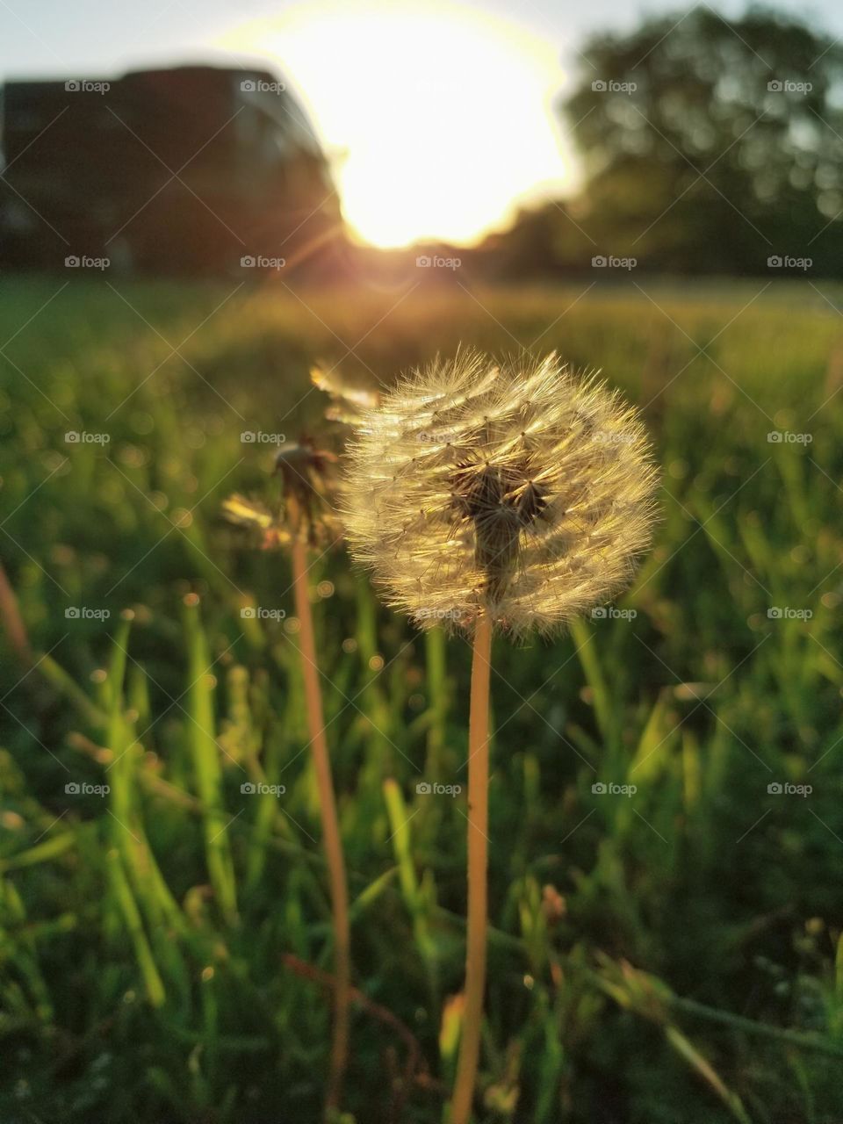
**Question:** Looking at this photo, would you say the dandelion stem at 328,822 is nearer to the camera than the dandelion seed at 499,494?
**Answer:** no

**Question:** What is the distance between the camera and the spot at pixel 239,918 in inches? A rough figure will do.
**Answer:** Approximately 10 in.

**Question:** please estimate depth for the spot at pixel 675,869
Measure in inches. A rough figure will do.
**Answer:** The camera is 10 in from the spot at pixel 675,869.

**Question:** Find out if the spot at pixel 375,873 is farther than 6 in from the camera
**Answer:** yes

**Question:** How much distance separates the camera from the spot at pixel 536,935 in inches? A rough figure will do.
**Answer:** 9 in from the camera.

